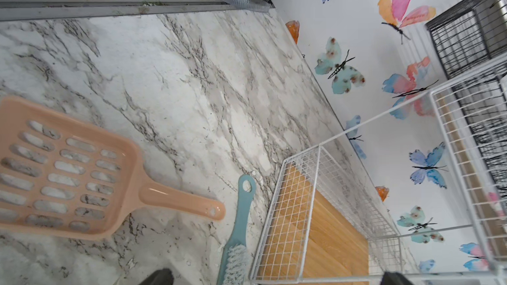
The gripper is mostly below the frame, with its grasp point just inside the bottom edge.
Query: The gripper must shift which way to line up with the peach slotted scoop at 46,174, left or right?
Options: right | left
Result: left
Query: distance gripper fingertips→the teal brush at 236,255?
Options: 99 mm | 187 mm | 352 mm
Result: 187 mm
